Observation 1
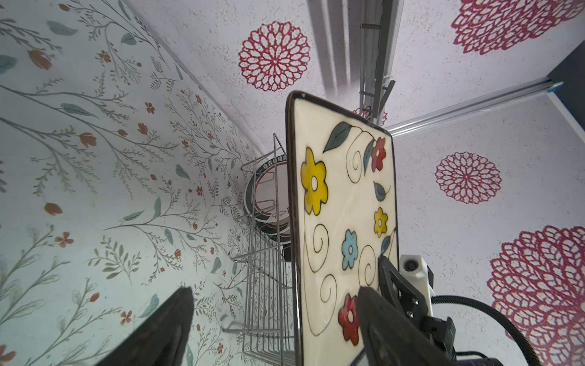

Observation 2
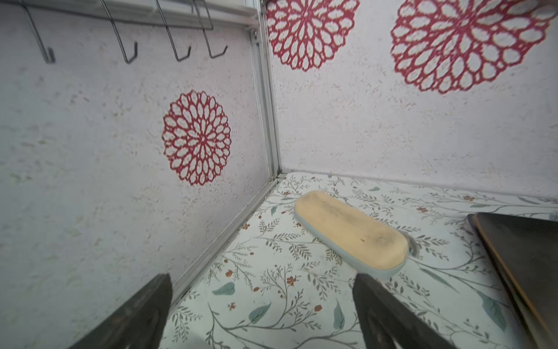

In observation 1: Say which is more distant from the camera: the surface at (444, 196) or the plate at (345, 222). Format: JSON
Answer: {"answer": "surface at (444, 196)"}
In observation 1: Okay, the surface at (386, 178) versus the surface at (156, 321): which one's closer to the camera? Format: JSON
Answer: {"answer": "surface at (156, 321)"}
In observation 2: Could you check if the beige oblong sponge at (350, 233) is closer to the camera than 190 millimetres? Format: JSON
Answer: {"answer": false}
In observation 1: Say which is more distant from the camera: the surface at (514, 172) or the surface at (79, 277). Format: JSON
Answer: {"answer": "surface at (514, 172)"}
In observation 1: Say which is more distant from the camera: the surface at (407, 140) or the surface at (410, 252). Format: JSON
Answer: {"answer": "surface at (407, 140)"}
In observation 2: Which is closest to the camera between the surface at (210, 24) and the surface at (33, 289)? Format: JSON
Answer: {"answer": "surface at (33, 289)"}
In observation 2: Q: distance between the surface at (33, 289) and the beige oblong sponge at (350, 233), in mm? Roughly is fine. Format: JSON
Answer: {"answer_mm": 378}
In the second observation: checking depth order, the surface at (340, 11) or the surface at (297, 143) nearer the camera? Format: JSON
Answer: {"answer": "surface at (340, 11)"}
